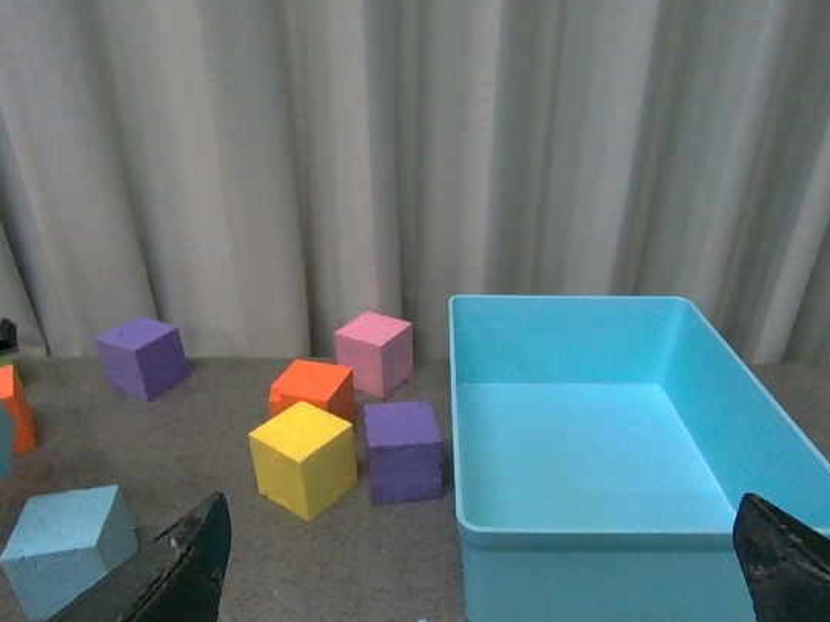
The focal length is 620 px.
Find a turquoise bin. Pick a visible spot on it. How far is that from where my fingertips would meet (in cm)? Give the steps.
Where the fingertips would meet: at (467, 510), depth: about 10.0 cm
Turquoise bin: at (615, 433), depth: about 58.2 cm
Forward = object depth - fingertip depth = 58.2 - 10.0 = 48.2 cm
Right of the fingertips: about 17.8 cm
Down from the fingertips: about 3.5 cm
Distance = sqrt(forward^2 + right^2 + down^2) = sqrt(48.2^2 + 17.8^2 + 3.5^2) = 51.5 cm
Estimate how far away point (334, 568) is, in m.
0.444
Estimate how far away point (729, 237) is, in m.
0.658
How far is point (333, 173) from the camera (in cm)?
63.6
